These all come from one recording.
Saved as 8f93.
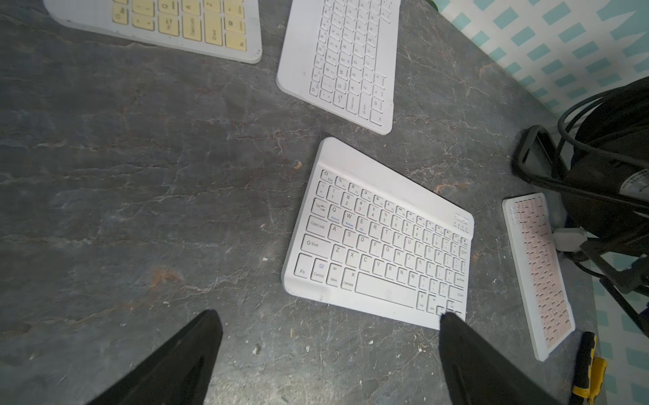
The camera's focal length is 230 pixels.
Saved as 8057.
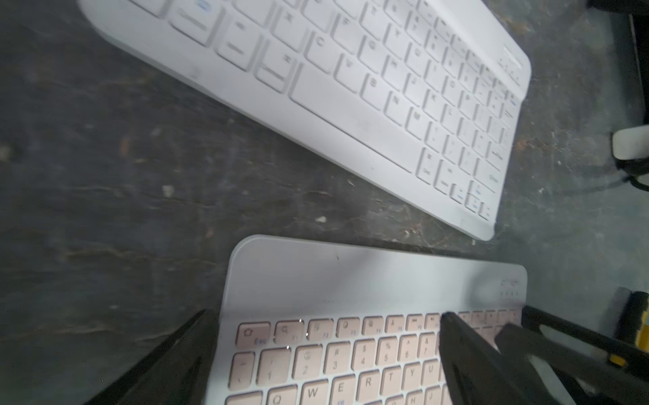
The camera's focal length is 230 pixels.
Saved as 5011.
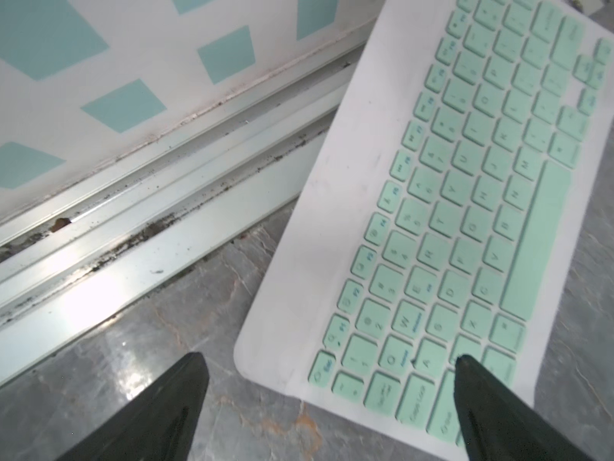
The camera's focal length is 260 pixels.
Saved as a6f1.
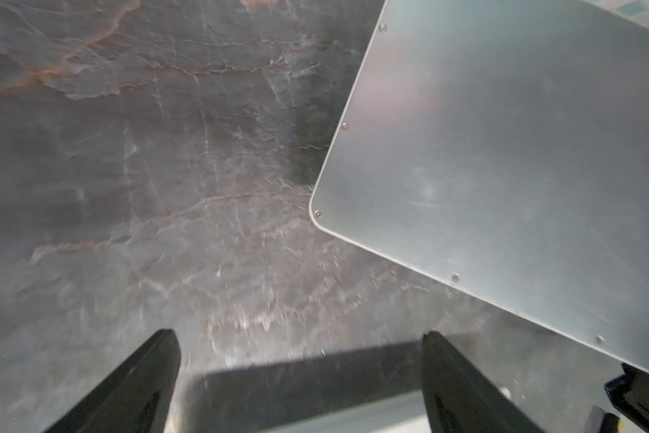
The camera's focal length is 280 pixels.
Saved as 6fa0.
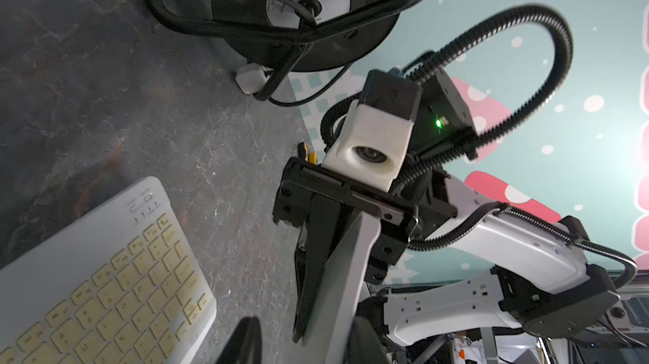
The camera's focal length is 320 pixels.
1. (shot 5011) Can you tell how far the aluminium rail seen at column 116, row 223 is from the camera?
0.137 metres
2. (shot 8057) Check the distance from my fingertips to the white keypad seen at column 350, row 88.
0.111 metres
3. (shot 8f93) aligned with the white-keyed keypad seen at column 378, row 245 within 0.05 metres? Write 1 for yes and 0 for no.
0
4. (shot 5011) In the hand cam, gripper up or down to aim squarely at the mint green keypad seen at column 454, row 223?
up
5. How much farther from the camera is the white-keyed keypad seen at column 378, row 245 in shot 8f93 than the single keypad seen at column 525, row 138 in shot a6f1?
0.101 metres
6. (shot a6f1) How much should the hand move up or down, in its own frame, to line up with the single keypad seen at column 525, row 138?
0.041 metres up
